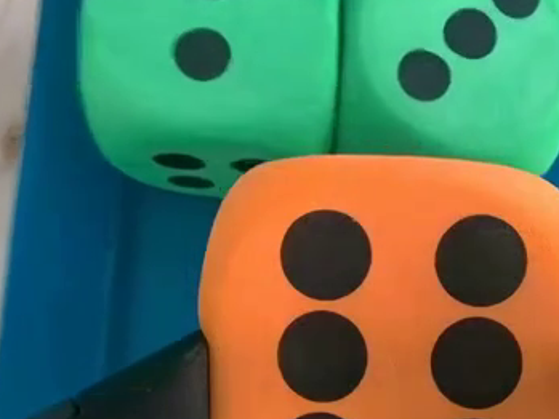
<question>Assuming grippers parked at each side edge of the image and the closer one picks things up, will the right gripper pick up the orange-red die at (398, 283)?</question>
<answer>yes</answer>
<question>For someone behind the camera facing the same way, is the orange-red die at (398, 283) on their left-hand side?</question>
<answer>no</answer>
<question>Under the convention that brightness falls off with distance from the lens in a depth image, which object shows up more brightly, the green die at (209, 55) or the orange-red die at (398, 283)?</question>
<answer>the orange-red die</answer>
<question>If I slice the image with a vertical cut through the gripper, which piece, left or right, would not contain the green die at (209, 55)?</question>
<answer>right</answer>
